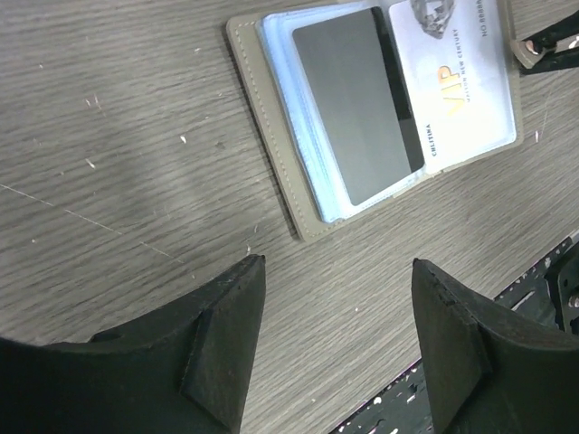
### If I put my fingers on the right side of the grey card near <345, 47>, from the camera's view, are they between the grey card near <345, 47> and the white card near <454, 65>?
yes

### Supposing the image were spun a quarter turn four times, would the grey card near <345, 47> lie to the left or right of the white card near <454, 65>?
left

